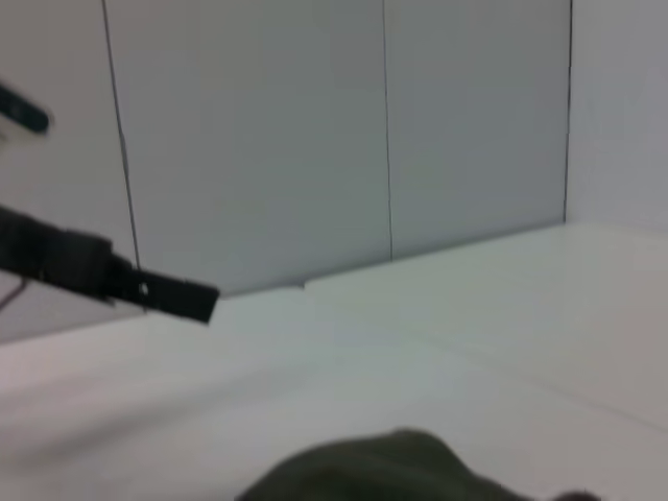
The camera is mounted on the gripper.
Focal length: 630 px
The camera's distance to point (475, 129) is greater than its distance to point (243, 129) by 0.22m.
A string stretched from point (243, 129) to point (475, 129) would measure 0.42m.
Point (495, 288) appears at a camera distance of 0.82m.
